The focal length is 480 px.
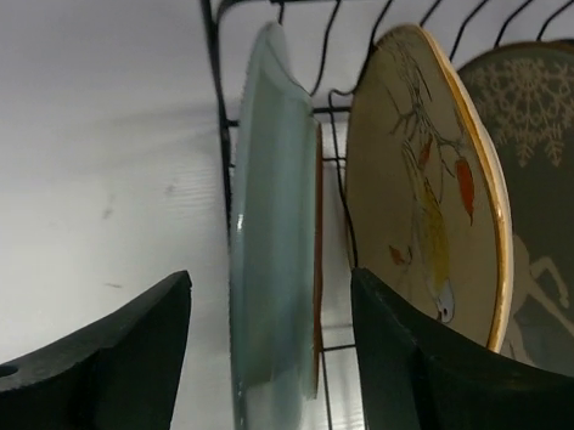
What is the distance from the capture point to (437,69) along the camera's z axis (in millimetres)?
201

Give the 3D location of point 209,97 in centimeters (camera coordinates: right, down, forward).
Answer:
(-5.7, -8.7, 35.8)

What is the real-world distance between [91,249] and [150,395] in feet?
0.821

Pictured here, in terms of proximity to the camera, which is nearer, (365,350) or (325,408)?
(365,350)

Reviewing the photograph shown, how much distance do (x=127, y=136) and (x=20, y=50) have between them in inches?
3.79

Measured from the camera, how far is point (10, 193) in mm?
327

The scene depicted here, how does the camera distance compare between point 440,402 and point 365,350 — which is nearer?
point 440,402

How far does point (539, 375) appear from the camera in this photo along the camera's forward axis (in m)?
0.072

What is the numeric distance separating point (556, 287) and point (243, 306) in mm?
182

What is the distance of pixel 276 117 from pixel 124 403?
4.09 inches

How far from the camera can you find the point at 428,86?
0.209 meters

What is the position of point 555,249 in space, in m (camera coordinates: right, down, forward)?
(0.136, 0.018, 0.242)

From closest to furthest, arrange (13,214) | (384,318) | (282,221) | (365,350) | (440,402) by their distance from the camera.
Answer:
(440,402)
(384,318)
(365,350)
(282,221)
(13,214)

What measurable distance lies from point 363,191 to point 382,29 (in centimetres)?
15.3

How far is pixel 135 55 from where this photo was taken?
1.154ft

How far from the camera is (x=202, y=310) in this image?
0.341 meters

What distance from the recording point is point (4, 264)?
32.1cm

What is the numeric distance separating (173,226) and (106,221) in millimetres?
46

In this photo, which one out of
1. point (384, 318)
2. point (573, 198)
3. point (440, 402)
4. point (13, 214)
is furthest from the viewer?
point (13, 214)

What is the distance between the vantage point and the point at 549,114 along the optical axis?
0.237 m

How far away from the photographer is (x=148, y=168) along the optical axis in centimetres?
34.5

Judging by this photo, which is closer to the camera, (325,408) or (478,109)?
(478,109)

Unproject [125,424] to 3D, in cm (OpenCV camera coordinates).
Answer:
(-3.1, 4.0, 9.1)
